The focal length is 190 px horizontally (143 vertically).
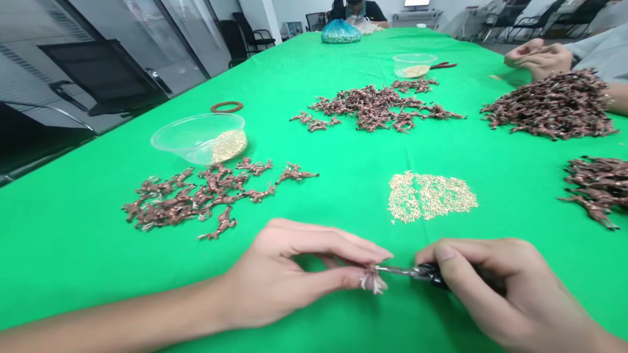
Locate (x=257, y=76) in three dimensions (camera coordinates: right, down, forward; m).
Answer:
(-0.217, -0.516, 0.717)

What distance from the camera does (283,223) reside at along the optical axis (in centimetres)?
16.8

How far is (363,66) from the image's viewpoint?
701mm

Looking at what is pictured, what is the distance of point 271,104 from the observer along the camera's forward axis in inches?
20.05

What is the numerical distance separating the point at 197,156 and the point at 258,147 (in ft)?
0.35

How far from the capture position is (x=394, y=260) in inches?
7.30

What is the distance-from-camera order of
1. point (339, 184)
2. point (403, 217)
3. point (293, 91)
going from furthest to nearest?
point (293, 91) → point (339, 184) → point (403, 217)

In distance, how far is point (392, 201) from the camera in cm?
24.0

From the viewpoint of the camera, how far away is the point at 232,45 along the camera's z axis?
1.64 metres

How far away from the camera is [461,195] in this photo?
0.23 metres

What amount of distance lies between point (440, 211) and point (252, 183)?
26.4 centimetres

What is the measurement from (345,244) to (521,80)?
2.772 ft

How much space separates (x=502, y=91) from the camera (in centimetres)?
43.9

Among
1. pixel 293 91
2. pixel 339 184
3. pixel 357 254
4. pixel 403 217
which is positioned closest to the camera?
pixel 357 254

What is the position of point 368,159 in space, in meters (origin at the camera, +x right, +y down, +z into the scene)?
(0.092, -0.038, 0.304)

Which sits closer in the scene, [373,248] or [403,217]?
[373,248]

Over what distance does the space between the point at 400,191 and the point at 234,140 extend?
0.972 ft

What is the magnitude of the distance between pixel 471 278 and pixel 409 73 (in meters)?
0.76

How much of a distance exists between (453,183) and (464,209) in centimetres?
5.1

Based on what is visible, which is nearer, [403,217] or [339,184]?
[403,217]

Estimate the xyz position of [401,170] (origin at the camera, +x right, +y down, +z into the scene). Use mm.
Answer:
(136, -12, 276)

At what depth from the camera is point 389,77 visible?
0.59 metres
